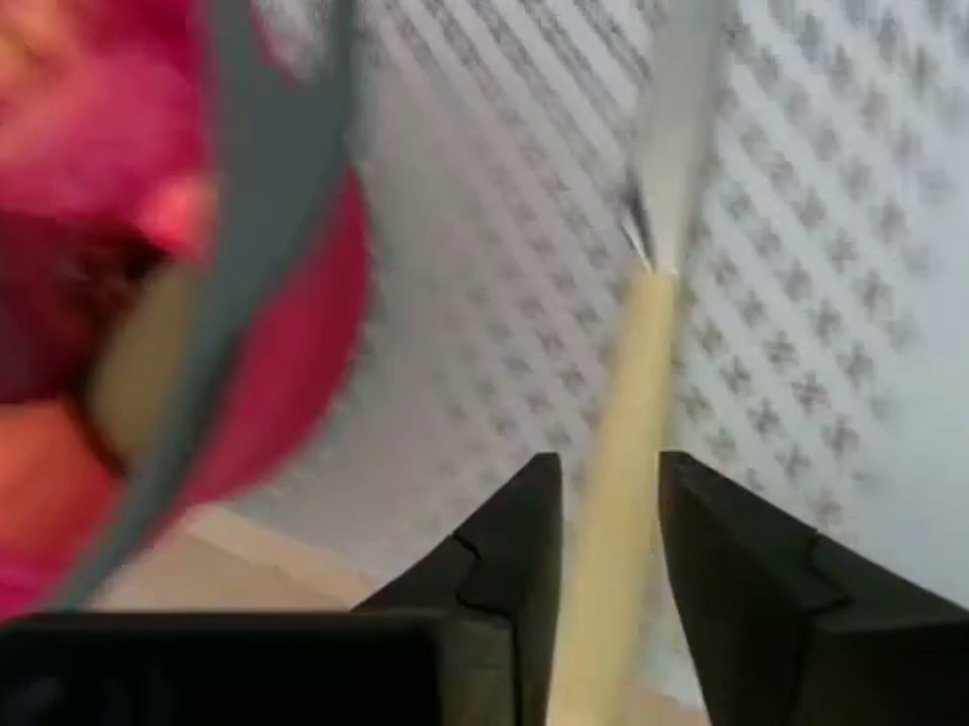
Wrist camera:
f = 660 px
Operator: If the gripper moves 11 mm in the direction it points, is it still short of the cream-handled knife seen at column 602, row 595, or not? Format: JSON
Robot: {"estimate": true}
